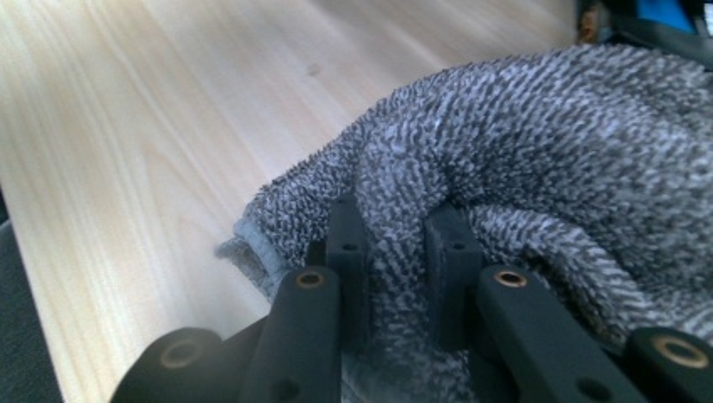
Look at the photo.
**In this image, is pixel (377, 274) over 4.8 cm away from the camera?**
Yes.

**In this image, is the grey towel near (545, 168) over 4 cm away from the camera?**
Yes.

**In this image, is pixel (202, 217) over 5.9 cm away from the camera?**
Yes.

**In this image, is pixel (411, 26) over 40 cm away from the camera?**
No.

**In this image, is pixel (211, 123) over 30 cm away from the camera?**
No.

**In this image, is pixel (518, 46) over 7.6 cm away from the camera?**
Yes.

